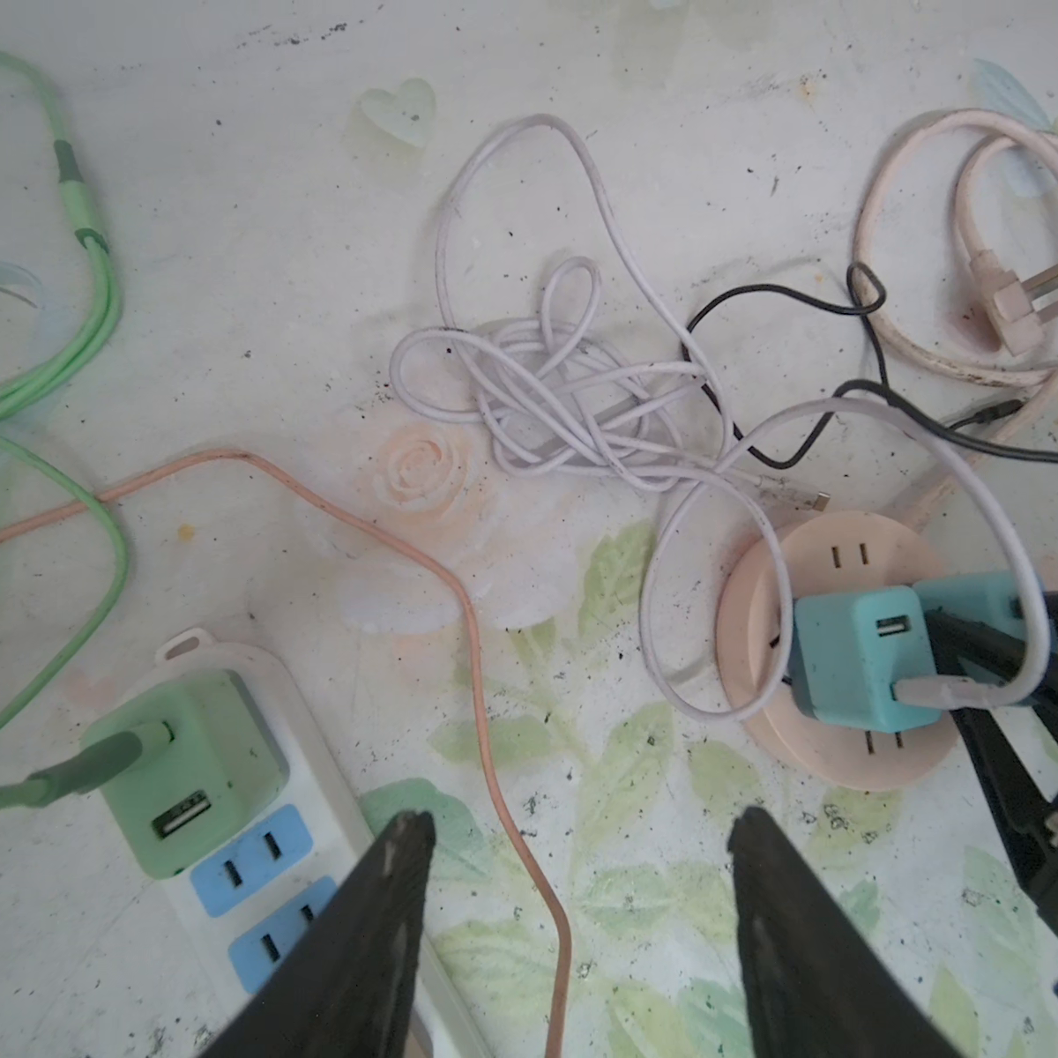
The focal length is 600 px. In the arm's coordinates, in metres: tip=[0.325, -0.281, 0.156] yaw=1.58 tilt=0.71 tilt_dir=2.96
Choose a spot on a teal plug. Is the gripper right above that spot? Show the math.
Teal plug: pixel (860, 633)
Where the gripper would land: (517, 739)
Error right in the picture: about 0.108 m
Error up in the picture: about 0.036 m
Picture right, in the arm's axes = (cos(yaw), sin(yaw)) = (cos(1.58), sin(1.58)) = (-0.009, 1.000)
Picture up, in the arm's axes = (-sin(yaw), cos(yaw)) = (-1.000, -0.009)
Move = error right * picture right + error up * picture up = 0.108 * (-0.009, 1.000) + 0.036 * (-1.000, -0.009) = (-0.037, 0.108) m
Goal = tip + move = (0.325, -0.281) + (-0.037, 0.108) = (0.288, -0.173) m
Distance to move = sqrt((-0.037)^2 + 0.108^2) = 0.114 m
Lined up (within 0.02 m)? 0.114 >= 0.02, so no
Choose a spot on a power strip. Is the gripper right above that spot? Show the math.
Power strip: pixel (248, 897)
Where the gripper would land: (517, 739)
Error right in the picture: about -0.083 m
Error up in the picture: about -0.038 m
Picture right, in the arm's axes = (cos(yaw), sin(yaw)) = (cos(1.58), sin(1.58)) = (-0.009, 1.000)
Picture up, in the arm's axes = (-sin(yaw), cos(yaw)) = (-1.000, -0.009)
Move = error right * picture right + error up * picture up = -0.083 * (-0.009, 1.000) + (-0.038) * (-1.000, -0.009) = (0.039, -0.083) m
Goal = tip + move = (0.325, -0.281) + (0.039, -0.083) = (0.364, -0.364) m
Distance to move = sqrt(0.039^2 + (-0.083)^2) = 0.092 m
Lined up (within 0.02 m)? 0.092 >= 0.02, so no
